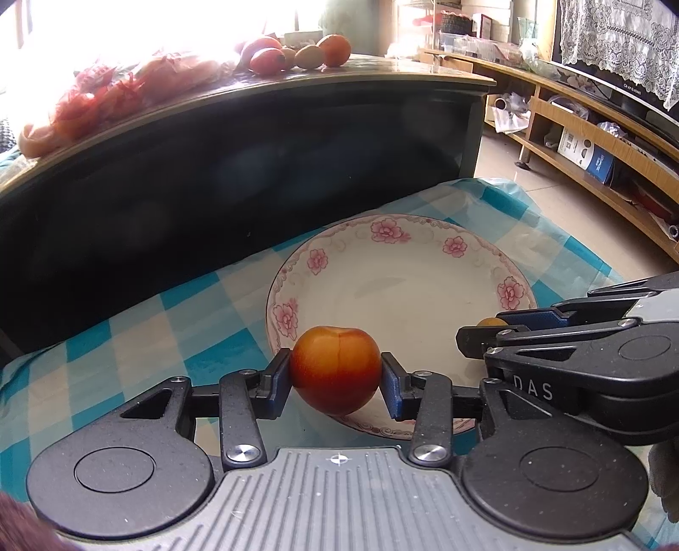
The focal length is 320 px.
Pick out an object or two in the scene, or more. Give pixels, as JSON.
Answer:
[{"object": "small fruit", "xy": [491, 321]}]

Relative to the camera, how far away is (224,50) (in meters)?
0.241

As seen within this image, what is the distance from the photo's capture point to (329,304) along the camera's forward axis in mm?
214

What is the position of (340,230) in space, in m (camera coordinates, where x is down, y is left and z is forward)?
(-0.041, -0.001, 0.233)

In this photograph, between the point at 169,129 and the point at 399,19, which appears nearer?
the point at 169,129

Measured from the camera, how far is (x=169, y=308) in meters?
0.223

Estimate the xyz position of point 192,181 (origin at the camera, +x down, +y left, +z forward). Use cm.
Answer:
(-7.5, 10.5, 20.1)

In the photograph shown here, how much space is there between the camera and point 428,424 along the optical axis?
0.237 ft

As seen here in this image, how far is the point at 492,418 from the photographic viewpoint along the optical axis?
7.2cm

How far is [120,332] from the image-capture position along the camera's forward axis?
0.674 ft

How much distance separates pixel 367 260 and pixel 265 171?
103mm

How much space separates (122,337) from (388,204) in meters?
0.267

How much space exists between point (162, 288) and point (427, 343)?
0.208 m

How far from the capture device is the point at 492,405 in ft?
0.254

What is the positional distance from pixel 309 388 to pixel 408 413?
45mm

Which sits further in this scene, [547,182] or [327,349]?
[547,182]

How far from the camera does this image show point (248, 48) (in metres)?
0.236
